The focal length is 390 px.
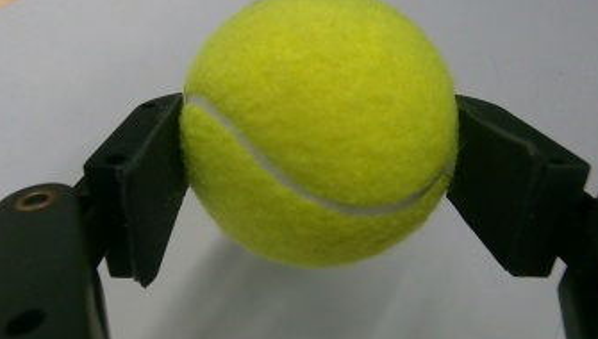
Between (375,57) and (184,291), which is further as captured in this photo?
(184,291)

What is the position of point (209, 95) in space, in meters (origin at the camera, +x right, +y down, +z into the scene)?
(-0.020, -0.017, 0.087)

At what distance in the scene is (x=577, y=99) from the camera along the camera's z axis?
22.7 cm

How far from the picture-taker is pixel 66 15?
20.2cm

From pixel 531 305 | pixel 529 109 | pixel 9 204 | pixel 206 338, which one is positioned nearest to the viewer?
pixel 9 204

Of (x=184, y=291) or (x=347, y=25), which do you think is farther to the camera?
(x=184, y=291)

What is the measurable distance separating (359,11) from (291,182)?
41 mm

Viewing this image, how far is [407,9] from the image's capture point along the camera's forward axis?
24.3cm

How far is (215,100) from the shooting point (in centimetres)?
8.6

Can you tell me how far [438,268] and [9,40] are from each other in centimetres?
23.2

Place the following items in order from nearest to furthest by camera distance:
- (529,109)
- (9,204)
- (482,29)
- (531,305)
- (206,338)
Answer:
1. (9,204)
2. (206,338)
3. (531,305)
4. (529,109)
5. (482,29)

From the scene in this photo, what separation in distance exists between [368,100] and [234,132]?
0.03 meters

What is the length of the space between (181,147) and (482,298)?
135 mm

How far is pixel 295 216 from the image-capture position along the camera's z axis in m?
0.09

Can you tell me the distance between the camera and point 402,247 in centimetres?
16.6

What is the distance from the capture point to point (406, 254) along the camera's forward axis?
0.17 m

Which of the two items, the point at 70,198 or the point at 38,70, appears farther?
the point at 38,70

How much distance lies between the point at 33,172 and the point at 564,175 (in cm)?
18.2

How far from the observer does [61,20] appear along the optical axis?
199 mm

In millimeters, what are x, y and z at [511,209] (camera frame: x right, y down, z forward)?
(47, 9, 86)

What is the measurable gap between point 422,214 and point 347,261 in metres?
0.02

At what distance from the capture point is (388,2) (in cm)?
24.4

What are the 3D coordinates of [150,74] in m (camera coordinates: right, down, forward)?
(-0.075, -0.048, 0.191)
